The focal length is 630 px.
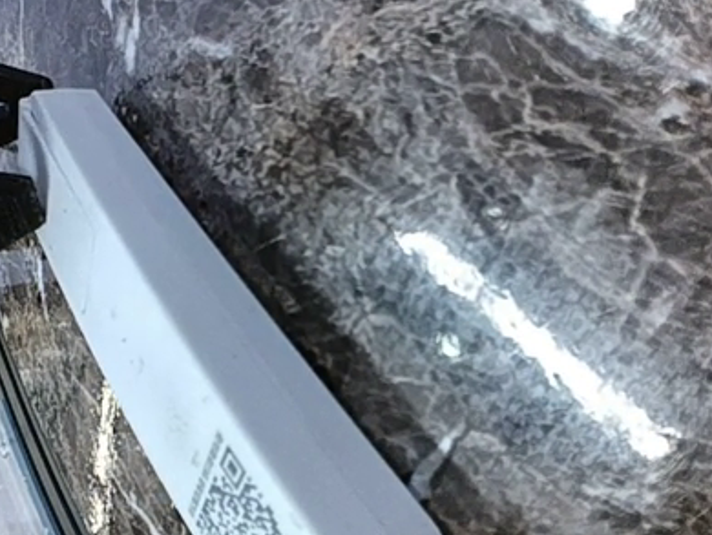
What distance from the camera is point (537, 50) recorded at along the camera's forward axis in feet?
0.225

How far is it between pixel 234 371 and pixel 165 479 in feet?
0.103

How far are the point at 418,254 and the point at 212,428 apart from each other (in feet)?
0.133

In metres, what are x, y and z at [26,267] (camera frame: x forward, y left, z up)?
(0.247, 0.143, 0.002)

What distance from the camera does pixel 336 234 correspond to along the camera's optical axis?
0.097 m

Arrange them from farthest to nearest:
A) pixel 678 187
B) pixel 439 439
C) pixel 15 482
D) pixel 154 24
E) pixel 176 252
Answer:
pixel 15 482 → pixel 154 24 → pixel 176 252 → pixel 439 439 → pixel 678 187

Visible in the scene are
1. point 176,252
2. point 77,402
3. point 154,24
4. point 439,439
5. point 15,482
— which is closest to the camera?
point 439,439

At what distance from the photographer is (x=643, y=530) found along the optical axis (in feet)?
0.206

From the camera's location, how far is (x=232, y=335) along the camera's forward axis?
9.9 cm

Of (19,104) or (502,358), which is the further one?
(19,104)

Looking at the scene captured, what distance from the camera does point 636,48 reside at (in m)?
0.060

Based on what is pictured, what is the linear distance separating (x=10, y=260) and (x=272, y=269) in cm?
22.4

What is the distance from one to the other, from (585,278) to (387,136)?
0.035m

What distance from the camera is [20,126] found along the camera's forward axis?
0.149m

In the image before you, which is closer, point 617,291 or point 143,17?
point 617,291

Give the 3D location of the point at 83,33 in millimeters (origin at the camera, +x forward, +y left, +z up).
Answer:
(174, 84, 75)

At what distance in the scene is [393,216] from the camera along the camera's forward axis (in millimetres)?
88

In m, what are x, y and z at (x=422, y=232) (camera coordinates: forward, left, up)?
(0.084, -0.009, 0.005)

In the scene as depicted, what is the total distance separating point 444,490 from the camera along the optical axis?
8.5 cm

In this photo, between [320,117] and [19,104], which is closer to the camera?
[320,117]

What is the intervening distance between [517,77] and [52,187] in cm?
11.2

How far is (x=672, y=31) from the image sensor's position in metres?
0.057

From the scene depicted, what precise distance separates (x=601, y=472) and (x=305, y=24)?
0.080 m
